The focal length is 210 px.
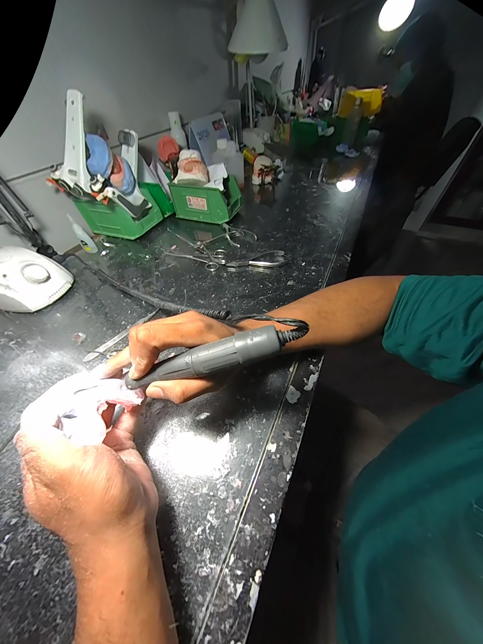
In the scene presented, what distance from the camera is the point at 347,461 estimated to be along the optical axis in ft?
1.300

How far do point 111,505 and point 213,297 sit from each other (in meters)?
0.304

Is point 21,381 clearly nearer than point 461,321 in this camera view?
No

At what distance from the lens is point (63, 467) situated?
0.436ft

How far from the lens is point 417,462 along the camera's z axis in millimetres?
228

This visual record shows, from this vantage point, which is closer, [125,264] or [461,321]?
[461,321]

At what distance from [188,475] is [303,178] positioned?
147.3 centimetres

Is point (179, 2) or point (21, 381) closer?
point (21, 381)

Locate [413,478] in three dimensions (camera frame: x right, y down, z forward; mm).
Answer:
(184, 167, 225)

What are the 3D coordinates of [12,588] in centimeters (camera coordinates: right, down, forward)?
(-19.0, 22.1, 17.5)

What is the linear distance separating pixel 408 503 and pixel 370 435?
204mm

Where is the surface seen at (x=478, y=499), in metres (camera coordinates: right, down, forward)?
(0.191, 0.143, 0.170)

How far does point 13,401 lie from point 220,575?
0.321 metres

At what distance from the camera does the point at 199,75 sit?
91.0 centimetres

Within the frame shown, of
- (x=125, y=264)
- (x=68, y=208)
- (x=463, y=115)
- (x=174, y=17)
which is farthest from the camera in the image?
(x=463, y=115)

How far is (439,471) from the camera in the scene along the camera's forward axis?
20.3 cm

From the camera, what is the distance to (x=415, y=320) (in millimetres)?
254

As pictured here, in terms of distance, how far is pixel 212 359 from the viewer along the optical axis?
0.569 feet

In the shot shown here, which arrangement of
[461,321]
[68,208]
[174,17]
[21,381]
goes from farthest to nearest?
[174,17], [68,208], [21,381], [461,321]

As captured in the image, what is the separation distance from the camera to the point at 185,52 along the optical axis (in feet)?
2.989

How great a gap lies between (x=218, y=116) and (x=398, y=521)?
1.220 metres

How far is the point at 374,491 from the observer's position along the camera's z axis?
0.898 feet

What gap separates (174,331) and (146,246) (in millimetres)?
434
